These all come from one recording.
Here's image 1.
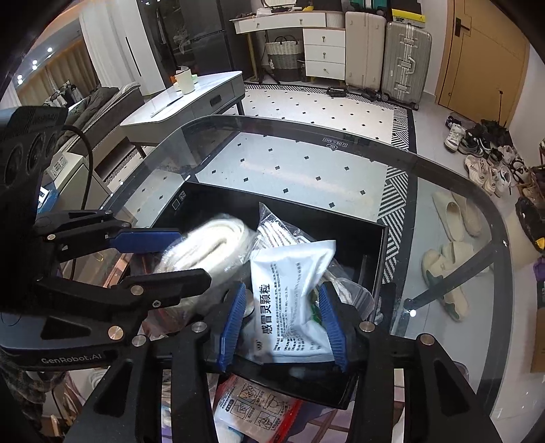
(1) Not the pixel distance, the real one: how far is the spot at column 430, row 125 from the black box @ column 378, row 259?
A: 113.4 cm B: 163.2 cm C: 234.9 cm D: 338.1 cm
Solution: B
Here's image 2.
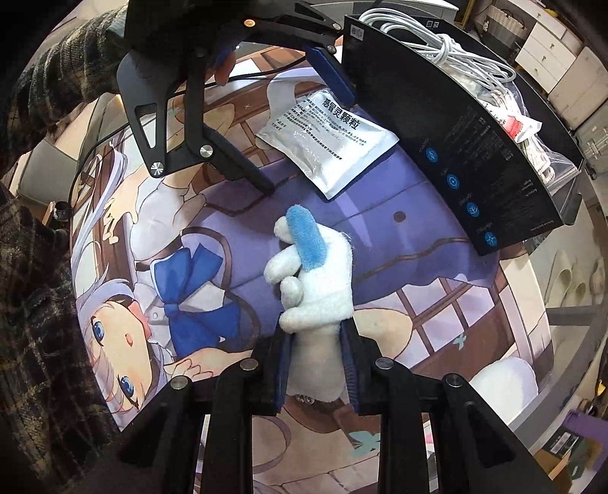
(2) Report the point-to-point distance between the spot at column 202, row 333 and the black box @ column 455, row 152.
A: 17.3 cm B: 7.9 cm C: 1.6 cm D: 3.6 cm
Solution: A
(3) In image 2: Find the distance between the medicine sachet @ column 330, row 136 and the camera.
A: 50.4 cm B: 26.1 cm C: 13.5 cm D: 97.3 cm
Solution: C
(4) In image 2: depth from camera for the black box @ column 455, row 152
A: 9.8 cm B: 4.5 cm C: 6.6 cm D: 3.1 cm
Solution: A
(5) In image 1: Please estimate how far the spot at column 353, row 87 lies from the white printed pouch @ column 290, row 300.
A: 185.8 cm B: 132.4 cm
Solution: A
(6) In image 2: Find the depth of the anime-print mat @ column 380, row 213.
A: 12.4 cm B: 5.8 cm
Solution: A
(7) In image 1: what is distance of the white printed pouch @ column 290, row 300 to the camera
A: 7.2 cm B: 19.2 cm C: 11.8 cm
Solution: C
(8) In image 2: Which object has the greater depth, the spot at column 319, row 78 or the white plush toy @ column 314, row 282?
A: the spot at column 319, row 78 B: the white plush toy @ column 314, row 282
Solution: A
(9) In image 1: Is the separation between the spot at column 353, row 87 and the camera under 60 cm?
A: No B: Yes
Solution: A
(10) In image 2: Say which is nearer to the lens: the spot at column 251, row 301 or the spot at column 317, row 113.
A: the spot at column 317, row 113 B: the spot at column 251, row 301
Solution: B
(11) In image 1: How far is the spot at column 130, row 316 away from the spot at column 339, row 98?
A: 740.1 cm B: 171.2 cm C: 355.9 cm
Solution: B
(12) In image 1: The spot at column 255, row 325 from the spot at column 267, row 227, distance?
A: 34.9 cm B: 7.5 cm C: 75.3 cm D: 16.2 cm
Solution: B
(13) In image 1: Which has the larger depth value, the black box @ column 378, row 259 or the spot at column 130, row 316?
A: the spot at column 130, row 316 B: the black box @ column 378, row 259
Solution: B
